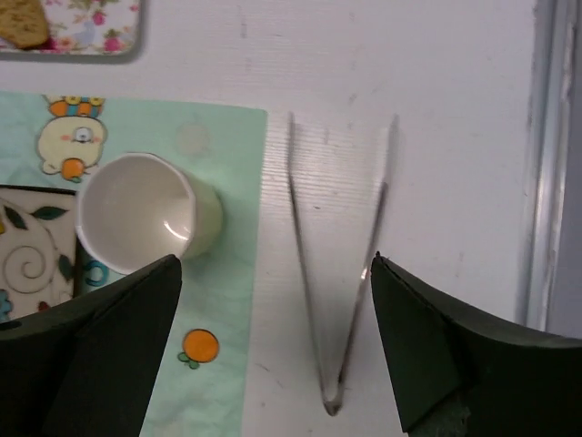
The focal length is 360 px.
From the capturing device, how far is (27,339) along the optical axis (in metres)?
0.064

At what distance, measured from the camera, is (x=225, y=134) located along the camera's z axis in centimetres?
34.8

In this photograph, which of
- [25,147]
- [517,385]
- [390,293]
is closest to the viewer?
[517,385]

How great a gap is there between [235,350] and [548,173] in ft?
1.129

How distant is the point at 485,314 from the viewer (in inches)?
3.40

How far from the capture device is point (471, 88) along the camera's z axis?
33.6 centimetres

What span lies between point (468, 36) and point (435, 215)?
17.4 centimetres

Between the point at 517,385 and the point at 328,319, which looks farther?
the point at 328,319

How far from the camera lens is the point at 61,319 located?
8.1 cm

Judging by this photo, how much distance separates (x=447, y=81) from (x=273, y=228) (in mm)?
219

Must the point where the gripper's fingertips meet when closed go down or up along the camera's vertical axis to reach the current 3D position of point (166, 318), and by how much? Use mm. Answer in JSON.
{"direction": "down", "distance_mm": 19}

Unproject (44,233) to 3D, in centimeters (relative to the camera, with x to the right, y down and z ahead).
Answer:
(-24.1, 0.9, 34.4)

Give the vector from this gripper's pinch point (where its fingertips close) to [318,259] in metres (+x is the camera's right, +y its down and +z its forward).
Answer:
(0.032, 0.018, 0.191)

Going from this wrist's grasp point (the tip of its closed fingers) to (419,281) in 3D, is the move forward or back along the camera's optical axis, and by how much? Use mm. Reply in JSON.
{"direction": "back", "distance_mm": 36}

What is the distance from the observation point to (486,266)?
331 mm

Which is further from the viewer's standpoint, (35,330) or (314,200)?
(314,200)

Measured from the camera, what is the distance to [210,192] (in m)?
0.323

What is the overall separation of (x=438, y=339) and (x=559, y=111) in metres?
0.359

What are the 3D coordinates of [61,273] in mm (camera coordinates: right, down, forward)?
(-221, 48, 340)

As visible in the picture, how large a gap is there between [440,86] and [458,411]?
332mm

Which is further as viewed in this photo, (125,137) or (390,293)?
(125,137)

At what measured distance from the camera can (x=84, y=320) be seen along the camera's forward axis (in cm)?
8.1

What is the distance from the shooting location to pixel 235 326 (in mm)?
344

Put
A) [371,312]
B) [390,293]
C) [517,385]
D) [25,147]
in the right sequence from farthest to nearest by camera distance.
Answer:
[25,147] > [371,312] > [390,293] > [517,385]

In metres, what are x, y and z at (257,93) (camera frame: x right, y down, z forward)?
(-0.033, -0.127, 0.347)

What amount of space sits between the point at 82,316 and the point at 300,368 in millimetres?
289

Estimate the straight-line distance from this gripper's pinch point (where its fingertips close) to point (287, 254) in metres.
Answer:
0.193
